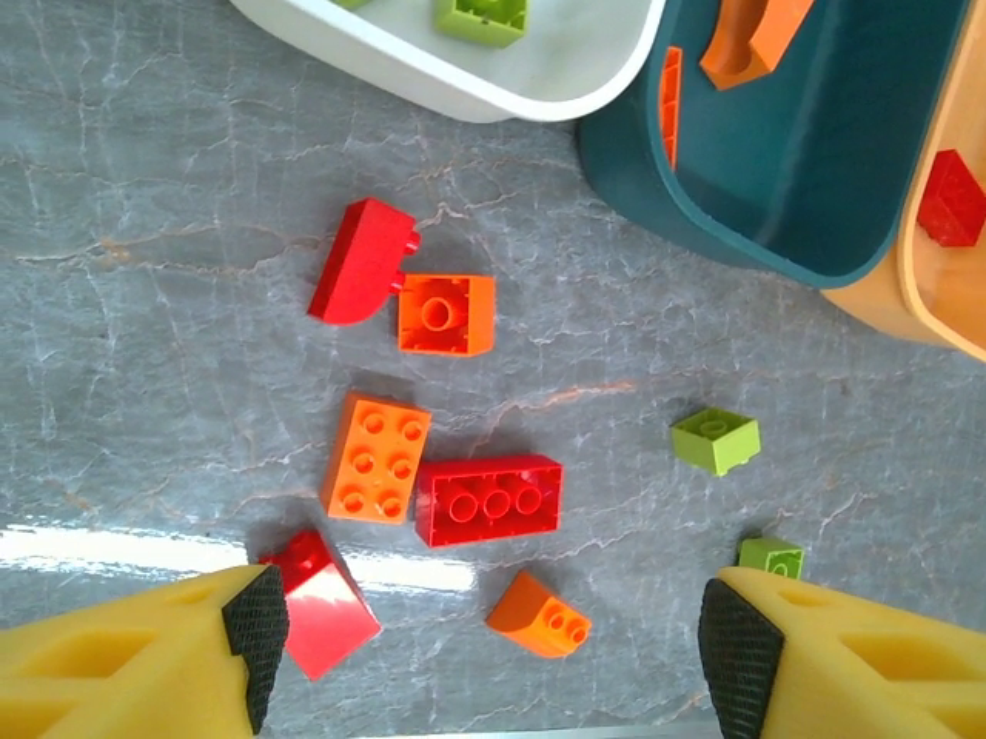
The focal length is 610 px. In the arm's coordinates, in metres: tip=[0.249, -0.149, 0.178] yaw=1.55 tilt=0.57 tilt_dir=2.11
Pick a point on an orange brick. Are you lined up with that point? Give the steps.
Orange brick: at (378, 458)
Going straight down, the gripper lands at: (296, 400)
Gap right in the image ≈ 0.026 m
Gap up in the image ≈ -0.023 m
Image right, in the arm's axes = (cos(yaw), sin(yaw)) = (cos(1.55), sin(1.55)) = (0.021, 1.000)
Image up, in the arm's axes = (-sin(yaw), cos(yaw)) = (-1.000, 0.021)
Move = gap right · image right + gap up · image up = 0.026 · (0.021, 1.000) + (-0.023) · (-1.000, 0.021) = (0.024, 0.026) m
Goal = tip + move = (0.249, -0.149) + (0.024, 0.026) = (0.273, -0.123) m
Length of the move = √(0.024² + 0.026²) = 0.035 m
Lined up (within 0.02 m)? 0.035 ≥ 0.02, so no
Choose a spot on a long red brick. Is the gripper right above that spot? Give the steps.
Long red brick: at (489, 499)
Going straight down, the gripper lands at: (296, 400)
Gap right in the image ≈ 0.077 m
Gap up in the image ≈ -0.051 m
Image right, in the arm's axes = (cos(yaw), sin(yaw)) = (cos(1.55), sin(1.55)) = (0.021, 1.000)
Image up, in the arm's axes = (-sin(yaw), cos(yaw)) = (-1.000, 0.021)
Move = gap right · image right + gap up · image up = 0.077 · (0.021, 1.000) + (-0.051) · (-1.000, 0.021) = (0.053, 0.076) m
Goal = tip + move = (0.249, -0.149) + (0.053, 0.076) = (0.302, -0.073) m
Length of the move = √(0.053² + 0.076²) = 0.093 m
Lined up (within 0.02 m)? 0.093 ≥ 0.02, so no
